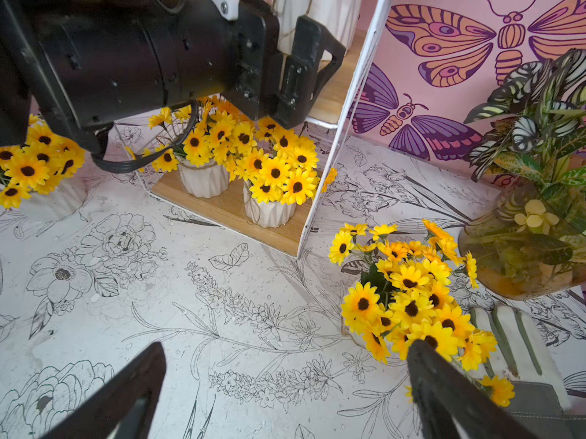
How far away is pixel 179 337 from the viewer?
0.333 meters

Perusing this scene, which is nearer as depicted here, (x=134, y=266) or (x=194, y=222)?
(x=134, y=266)

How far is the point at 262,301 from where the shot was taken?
1.217 ft

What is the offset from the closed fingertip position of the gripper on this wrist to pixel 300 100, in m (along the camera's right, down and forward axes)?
(0.007, -0.132, 0.087)

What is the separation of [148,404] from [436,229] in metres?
0.313

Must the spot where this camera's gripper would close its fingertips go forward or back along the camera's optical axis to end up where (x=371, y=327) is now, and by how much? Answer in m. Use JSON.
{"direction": "forward", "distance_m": 0.118}

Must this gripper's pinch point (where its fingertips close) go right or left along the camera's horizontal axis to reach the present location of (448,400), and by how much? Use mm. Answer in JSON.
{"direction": "right", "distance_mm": 48}

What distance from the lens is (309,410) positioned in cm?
30.9

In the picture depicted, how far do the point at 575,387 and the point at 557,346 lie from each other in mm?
48

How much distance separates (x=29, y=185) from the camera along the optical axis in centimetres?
29.5

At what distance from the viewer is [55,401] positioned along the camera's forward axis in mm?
283

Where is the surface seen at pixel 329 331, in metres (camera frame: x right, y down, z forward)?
(0.052, 0.151, 0.360)

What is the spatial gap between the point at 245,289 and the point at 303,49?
30.7 centimetres

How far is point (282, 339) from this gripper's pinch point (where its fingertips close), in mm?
273

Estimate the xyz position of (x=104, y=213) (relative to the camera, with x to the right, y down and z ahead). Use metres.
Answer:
(-0.326, -0.009, 0.417)

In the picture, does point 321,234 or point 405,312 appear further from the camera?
point 321,234

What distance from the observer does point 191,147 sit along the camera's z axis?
322 millimetres

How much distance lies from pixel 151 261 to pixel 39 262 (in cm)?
16.2

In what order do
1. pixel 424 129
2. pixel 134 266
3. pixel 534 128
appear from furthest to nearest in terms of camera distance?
pixel 424 129, pixel 134 266, pixel 534 128

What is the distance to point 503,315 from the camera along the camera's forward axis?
0.387 m

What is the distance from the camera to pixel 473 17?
411mm

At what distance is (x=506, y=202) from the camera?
14.76 inches

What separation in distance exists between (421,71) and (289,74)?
441mm

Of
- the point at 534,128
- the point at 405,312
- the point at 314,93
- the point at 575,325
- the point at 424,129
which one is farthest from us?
the point at 424,129

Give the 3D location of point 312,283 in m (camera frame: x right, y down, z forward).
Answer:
(0.031, 0.095, 0.395)

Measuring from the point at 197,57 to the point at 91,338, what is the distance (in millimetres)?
358

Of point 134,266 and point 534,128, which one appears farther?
point 134,266
